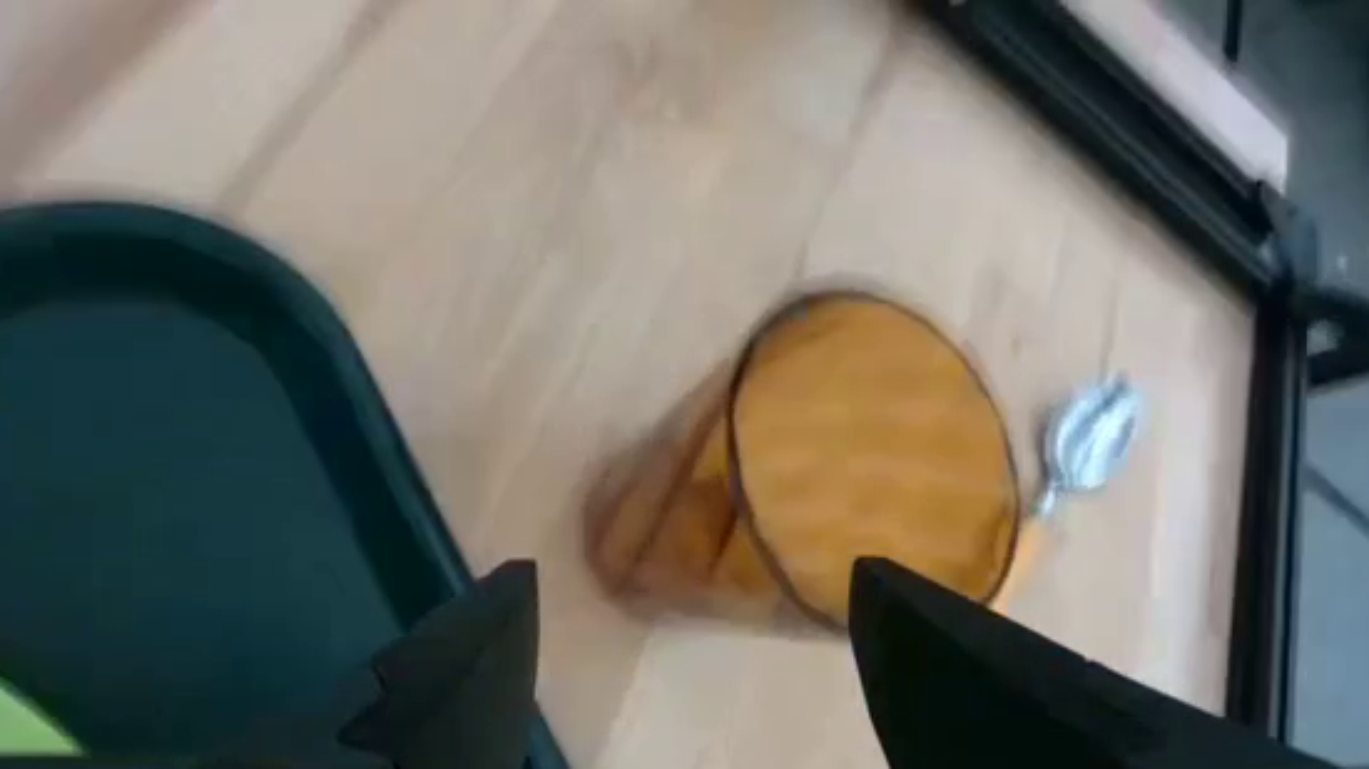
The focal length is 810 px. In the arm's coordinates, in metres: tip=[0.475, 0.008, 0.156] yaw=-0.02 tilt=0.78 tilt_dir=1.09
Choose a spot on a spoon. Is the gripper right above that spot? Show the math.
Spoon: at (1088, 436)
Spot straight below the gripper: (446, 657)
Offset right in the image ≈ 0.282 m
Offset up in the image ≈ 0.106 m
Image right, in the arm's axes = (cos(yaw), sin(yaw)) = (cos(-0.02), sin(-0.02)) = (1.000, -0.020)
Image up, in the arm's axes = (-sin(yaw), cos(yaw)) = (0.020, 1.000)
Move = offset right × image right + offset up × image up = 0.282 × (1.000, -0.020) + 0.106 × (0.020, 1.000) = (0.284, 0.100) m
New position = tip + move = (0.475, 0.008) + (0.284, 0.100) = (0.759, 0.108) m
Length of the move = √(0.284² + 0.100²) = 0.301 m
Lined up (within 0.02 m)? 0.301 ≥ 0.02, so no
